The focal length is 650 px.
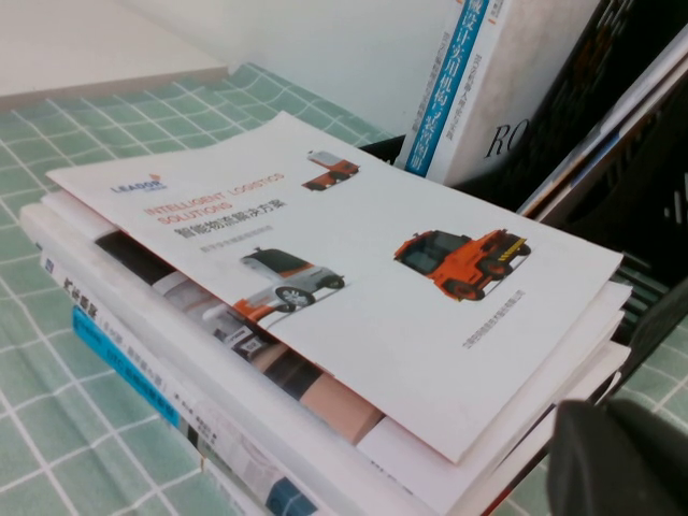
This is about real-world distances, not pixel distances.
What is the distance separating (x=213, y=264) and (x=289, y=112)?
57.6 centimetres

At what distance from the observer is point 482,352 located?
31.2cm

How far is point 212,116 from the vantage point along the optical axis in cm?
83.0

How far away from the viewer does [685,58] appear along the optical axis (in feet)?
1.291

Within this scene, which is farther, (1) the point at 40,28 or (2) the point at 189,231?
(1) the point at 40,28

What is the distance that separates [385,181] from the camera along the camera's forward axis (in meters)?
0.455

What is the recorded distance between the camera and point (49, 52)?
3.168 feet

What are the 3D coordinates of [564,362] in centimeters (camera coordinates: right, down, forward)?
(11.1, 4.7, 31.7)

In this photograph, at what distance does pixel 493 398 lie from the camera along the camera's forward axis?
287 mm

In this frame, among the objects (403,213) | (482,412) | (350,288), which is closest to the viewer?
(482,412)

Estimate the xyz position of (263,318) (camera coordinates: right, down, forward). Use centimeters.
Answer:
(-3.5, 2.6, 31.4)

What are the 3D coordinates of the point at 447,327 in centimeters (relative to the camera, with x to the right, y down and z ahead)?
(5.6, 3.1, 32.6)

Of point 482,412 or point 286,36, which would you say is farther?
point 286,36

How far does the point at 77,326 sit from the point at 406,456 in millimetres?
268

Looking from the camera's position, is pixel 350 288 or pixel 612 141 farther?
pixel 612 141

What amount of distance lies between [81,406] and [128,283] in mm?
104

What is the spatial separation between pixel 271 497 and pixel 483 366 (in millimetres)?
113

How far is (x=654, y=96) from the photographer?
41.1cm

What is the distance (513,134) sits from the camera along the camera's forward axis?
1.774 ft

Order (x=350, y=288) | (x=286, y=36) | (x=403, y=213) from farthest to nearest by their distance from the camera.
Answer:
(x=286, y=36), (x=403, y=213), (x=350, y=288)

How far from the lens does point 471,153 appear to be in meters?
0.506

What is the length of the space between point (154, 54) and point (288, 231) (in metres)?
0.755

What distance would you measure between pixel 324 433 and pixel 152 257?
0.505 ft
